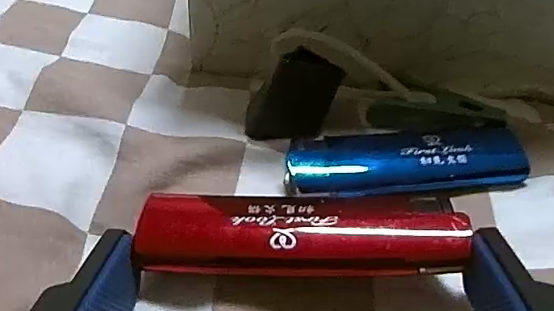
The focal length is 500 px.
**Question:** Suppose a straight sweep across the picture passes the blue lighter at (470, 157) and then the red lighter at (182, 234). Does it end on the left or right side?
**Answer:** left

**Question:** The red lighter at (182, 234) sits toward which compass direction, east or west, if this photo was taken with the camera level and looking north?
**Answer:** west

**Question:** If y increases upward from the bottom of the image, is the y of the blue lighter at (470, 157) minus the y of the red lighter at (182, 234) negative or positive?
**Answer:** positive

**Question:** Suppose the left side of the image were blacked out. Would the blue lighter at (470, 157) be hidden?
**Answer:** no

